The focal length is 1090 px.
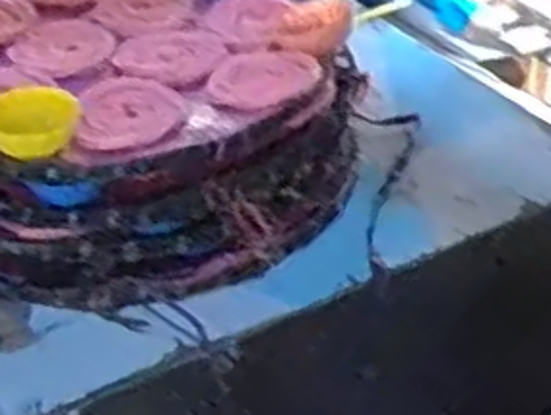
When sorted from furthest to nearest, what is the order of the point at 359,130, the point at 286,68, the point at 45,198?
the point at 359,130, the point at 286,68, the point at 45,198

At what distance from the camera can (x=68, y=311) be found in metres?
0.715

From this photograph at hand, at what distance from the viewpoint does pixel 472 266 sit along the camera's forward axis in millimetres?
791

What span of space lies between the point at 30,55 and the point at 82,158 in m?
0.161

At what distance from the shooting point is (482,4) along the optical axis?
1357 millimetres

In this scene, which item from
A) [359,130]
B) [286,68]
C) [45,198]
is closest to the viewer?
[45,198]

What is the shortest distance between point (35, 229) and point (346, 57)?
0.976 feet

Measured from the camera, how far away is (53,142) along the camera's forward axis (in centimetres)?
69.0

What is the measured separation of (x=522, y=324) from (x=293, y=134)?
24.9cm

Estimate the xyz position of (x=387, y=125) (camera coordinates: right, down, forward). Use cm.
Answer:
(9.1, -6.7, 88.5)

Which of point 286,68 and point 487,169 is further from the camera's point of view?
point 487,169

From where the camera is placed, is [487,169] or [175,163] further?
[487,169]

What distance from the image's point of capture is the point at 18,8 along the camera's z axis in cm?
85.6

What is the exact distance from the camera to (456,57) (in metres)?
1.312

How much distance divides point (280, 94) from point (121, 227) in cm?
14.6

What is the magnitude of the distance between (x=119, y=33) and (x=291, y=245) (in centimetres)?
22.1

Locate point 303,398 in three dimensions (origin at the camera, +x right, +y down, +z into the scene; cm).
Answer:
(2.1, 14.2, 81.7)

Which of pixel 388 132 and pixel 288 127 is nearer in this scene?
pixel 288 127

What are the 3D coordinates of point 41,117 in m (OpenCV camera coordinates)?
(-0.150, -0.058, 0.694)

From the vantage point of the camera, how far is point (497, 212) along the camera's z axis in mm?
803

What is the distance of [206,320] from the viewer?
0.725 m

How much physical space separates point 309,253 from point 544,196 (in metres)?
0.199

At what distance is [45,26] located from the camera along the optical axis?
818mm
